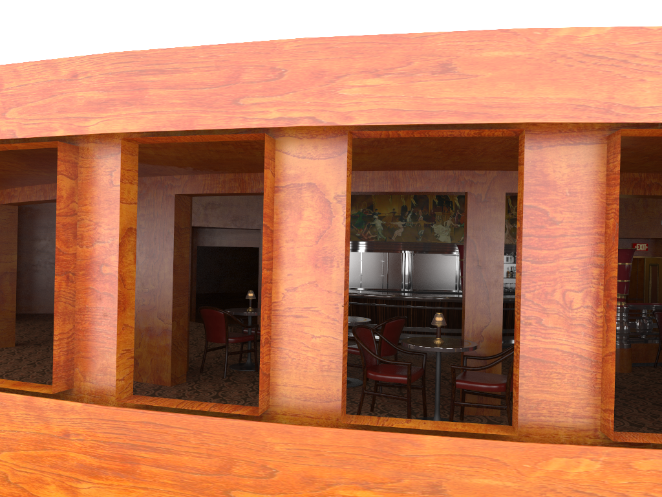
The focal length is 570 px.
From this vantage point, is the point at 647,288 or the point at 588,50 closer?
the point at 588,50

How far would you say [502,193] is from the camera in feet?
17.2

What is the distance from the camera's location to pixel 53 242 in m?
12.8

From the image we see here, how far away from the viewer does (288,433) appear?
2.82m

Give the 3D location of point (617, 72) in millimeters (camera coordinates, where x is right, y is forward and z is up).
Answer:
(1294, 2587, 831)

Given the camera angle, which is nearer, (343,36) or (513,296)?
(343,36)

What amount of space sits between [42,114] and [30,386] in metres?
1.60

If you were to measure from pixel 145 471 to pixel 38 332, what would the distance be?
313 inches

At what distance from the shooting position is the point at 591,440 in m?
2.80

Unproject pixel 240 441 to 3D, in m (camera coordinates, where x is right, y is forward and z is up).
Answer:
(-0.46, 2.88, -0.93)

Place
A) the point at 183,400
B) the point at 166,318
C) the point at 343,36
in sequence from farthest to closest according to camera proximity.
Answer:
the point at 166,318 > the point at 183,400 > the point at 343,36

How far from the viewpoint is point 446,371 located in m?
7.30

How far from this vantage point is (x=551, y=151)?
9.27 ft

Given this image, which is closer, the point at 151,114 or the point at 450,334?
the point at 151,114

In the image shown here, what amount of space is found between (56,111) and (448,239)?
12.5 m

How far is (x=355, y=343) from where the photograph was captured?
12.0 meters

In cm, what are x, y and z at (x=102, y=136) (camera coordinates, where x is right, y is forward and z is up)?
(-134, 336, 70)

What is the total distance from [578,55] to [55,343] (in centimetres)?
311

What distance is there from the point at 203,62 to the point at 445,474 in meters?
2.35

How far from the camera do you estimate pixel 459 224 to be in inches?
582

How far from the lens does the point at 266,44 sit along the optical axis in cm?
286

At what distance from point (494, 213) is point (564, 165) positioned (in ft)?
8.09

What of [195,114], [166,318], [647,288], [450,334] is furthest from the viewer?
[647,288]
